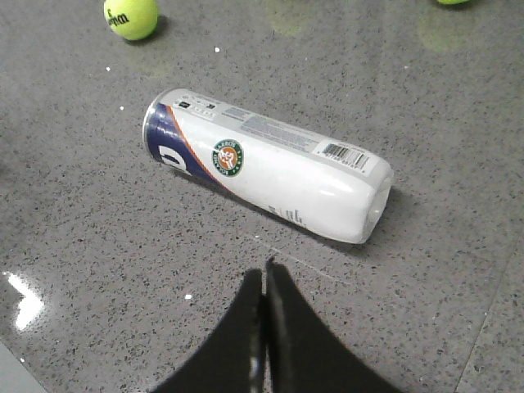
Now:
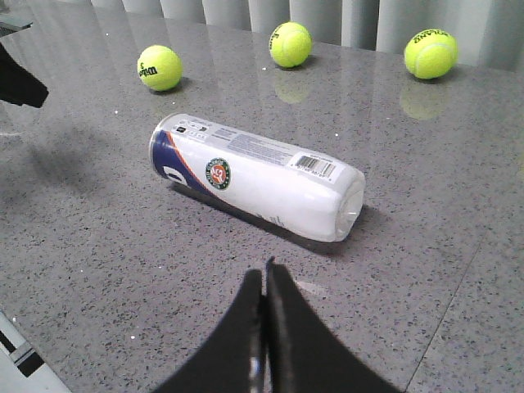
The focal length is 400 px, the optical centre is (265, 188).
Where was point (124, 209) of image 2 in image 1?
[117, 212]
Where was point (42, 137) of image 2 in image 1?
[13, 115]
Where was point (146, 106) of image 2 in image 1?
[123, 64]
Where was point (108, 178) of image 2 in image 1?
[94, 169]
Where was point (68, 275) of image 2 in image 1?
[70, 302]
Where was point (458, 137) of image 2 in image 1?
[490, 92]
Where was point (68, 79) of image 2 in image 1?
[29, 27]
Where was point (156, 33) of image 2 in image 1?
out of view
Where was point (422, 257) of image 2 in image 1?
[450, 265]
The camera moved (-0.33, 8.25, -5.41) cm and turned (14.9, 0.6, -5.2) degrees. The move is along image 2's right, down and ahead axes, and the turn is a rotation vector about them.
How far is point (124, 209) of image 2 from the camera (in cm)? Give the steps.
Match in image 1: (117, 212)
Lens distortion: small
Corrected for the turn = (117, 212) rotated by (-14.9, -0.6, 5.2) degrees = (99, 306)
Shift in y = 306 − 209 = 97 px
Pixels from centre = 306 − 188 = 118 px
Depth = (focal length × move down − pixels from centre × move ahead) ÷ shift = (400 × 8.25 − 118 × (-5.41)) ÷ 97 = (3300 − (-638.38)) ÷ 97 = 3938.38 ÷ 97 = 40.6 cm
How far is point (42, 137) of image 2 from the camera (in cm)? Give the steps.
Match in image 1: (13, 115)
Lens distortion: small
Corrected for the turn = (13, 115) rotated by (-14.9, -0.6, 5.2) degrees = (15, 197)
Shift in y = 197 − 137 = 60 px
Pixels from centre = 197 − 188 = 9 px
Depth = (focal length × move down − pixels from centre × move ahead) ÷ shift = (400 × 8.25 − 9 × (-5.41)) ÷ 60 = (3300 − (-48.69)) ÷ 60 = 3348.69 ÷ 60 = 55.8 cm
